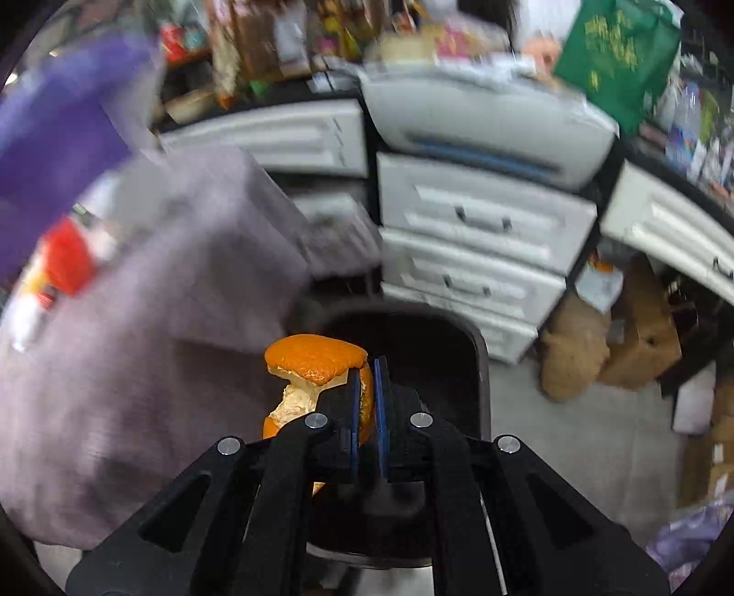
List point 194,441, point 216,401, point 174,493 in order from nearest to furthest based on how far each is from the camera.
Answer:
point 174,493
point 194,441
point 216,401

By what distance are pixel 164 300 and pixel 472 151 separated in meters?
0.466

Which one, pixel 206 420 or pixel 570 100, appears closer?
pixel 206 420

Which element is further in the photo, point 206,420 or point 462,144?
point 462,144

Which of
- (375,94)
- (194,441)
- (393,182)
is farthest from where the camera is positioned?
(393,182)

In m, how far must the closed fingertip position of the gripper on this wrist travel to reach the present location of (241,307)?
0.145

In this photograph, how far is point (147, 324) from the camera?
0.148m

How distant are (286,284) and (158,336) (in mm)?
161

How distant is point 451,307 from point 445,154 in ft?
1.296

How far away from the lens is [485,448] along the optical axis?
0.222 ft

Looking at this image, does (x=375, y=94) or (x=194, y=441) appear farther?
(x=375, y=94)

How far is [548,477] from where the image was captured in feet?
0.156

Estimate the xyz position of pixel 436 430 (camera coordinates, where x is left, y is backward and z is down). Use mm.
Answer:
(-19, -72, 38)

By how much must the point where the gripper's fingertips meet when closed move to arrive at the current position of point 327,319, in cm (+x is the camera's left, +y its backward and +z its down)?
(5.2, -21.4, -0.9)

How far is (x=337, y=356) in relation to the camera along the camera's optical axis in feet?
0.414

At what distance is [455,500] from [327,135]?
1.903ft

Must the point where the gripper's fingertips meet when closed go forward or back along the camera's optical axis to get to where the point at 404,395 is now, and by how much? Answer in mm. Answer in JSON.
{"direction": "back", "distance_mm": 38}

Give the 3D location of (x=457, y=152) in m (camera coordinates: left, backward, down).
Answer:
(-0.150, -0.415, -0.244)

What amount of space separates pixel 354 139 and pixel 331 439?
0.529m

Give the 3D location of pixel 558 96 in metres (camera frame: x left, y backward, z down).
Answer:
(-0.280, -0.264, -0.296)

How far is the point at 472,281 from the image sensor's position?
2.019 ft

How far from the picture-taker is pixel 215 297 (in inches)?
7.33

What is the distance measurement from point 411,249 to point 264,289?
1.404ft

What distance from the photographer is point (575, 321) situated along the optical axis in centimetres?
63.5

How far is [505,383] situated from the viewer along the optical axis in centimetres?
78.7

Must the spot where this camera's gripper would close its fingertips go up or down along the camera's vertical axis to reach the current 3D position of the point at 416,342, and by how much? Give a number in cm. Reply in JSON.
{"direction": "down", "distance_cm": 2.8}

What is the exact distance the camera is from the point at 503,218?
0.481m
